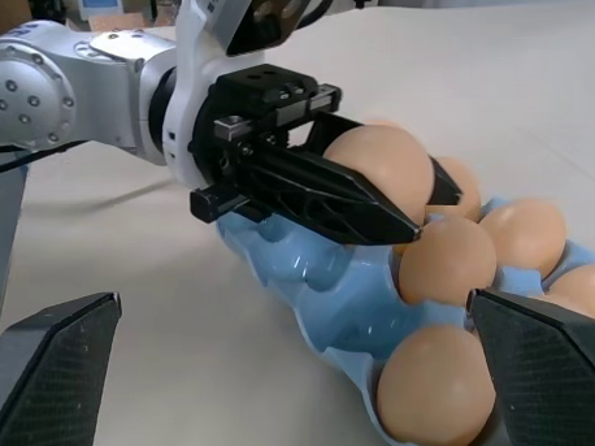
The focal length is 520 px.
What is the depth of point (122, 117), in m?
0.25
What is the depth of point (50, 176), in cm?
38.1
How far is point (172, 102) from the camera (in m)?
0.22
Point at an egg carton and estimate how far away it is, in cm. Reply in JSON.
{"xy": [354, 319], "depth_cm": 22.1}
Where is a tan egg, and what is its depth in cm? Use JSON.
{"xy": [435, 390], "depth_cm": 16.5}
